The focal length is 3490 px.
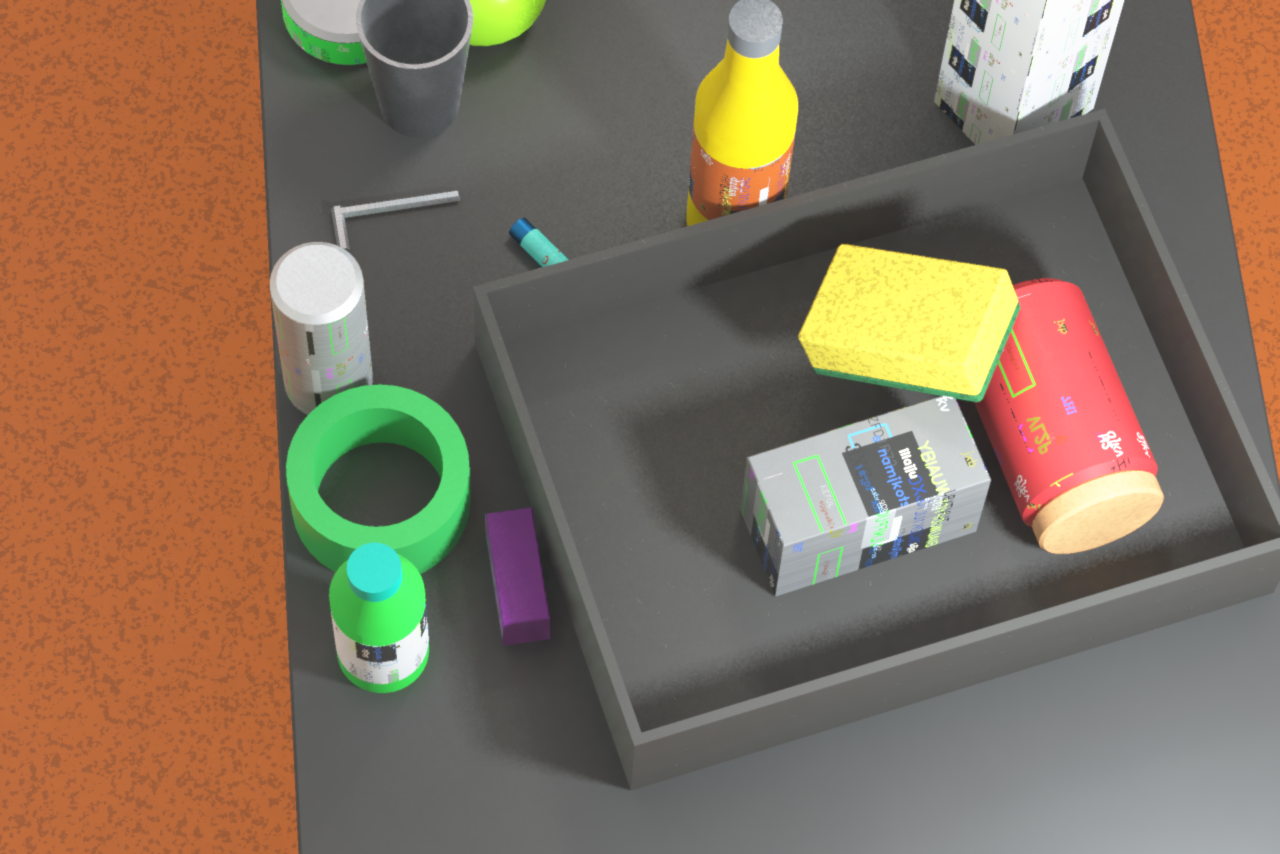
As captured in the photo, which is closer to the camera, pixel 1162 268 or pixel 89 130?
pixel 1162 268

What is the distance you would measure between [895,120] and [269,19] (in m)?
0.401

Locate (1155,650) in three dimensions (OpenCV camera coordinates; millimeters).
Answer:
(302, 131, 2044)

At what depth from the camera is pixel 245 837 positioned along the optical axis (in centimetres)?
289.1

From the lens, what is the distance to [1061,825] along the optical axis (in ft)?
6.551

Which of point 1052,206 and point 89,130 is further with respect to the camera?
point 89,130

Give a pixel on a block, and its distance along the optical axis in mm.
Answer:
(517, 576), 2018 mm

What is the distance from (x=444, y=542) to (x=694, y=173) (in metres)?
0.268

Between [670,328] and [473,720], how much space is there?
27.8 centimetres

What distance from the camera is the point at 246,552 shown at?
299.9cm

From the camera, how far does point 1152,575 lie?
2061 mm

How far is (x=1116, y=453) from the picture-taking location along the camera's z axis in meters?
2.003

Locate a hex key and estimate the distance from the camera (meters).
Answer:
(383,207), 2.149 meters

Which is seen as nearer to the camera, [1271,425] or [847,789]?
[847,789]

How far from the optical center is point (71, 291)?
3101 mm

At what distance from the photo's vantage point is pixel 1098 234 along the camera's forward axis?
2.157 m

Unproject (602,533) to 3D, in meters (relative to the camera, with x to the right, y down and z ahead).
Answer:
(-0.022, 0.063, 2.063)

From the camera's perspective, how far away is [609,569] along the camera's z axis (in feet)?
6.737

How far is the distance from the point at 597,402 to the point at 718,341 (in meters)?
0.084
